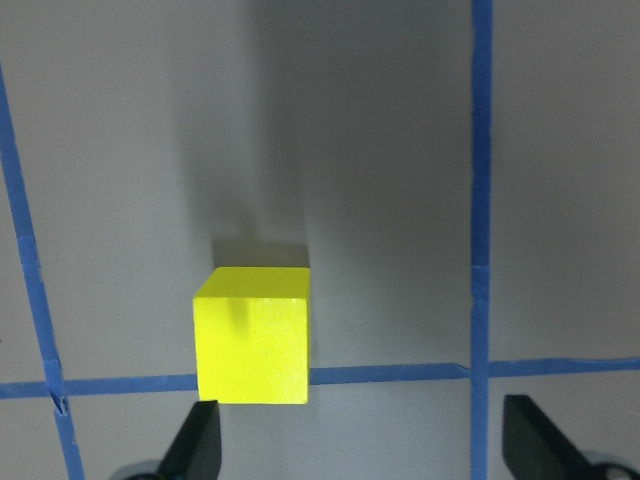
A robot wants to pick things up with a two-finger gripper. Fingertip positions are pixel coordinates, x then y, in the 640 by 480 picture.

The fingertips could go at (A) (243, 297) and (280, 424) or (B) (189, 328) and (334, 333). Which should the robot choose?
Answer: B

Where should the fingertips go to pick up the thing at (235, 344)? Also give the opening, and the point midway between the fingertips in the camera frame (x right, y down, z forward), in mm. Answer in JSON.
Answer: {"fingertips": [[189, 324], [329, 324]], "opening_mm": 71, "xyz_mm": [-32, 42, 234]}

